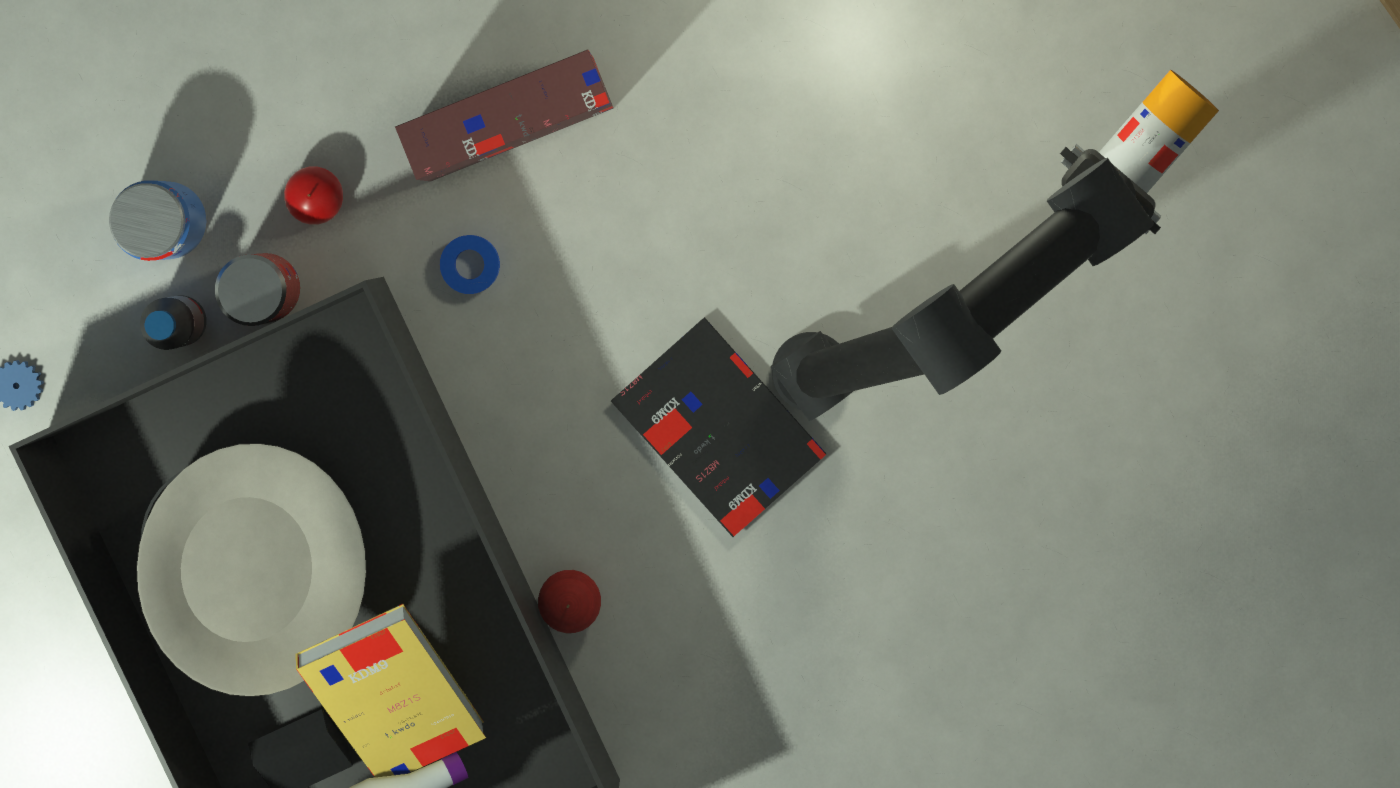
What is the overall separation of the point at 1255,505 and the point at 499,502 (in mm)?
814

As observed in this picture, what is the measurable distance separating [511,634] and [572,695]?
111 millimetres

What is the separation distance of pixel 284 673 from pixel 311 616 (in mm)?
68

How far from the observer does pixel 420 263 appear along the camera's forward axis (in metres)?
2.992

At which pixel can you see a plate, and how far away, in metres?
(249, 567), 2.871 metres

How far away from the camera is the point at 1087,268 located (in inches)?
117.86

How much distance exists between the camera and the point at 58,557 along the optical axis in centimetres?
301.2

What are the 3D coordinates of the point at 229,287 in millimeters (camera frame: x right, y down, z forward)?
(-485, -110, 2883)

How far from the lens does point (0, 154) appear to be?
117.47 inches

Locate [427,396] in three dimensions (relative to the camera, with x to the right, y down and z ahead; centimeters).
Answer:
(-28.2, 0.3, 289.3)

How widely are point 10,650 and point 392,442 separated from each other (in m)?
0.472

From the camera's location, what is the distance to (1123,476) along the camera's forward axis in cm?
300.8

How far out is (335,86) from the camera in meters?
2.980

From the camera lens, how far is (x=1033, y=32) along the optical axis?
2.978 metres

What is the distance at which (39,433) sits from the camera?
2.833m

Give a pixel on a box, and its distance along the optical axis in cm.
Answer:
(301, 753), 296.3 cm
